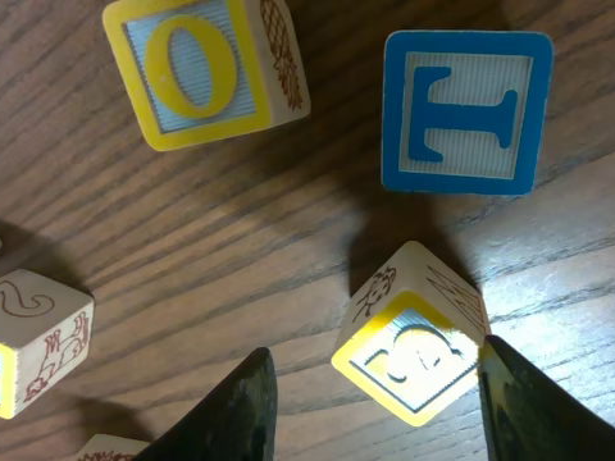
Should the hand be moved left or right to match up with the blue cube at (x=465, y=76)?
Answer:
right
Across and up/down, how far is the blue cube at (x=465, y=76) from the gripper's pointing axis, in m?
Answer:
right: 0.018, up: 0.065
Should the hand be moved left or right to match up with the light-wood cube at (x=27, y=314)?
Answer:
left
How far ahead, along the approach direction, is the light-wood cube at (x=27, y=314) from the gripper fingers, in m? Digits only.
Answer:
0.033
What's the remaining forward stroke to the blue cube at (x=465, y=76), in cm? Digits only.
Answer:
0.9
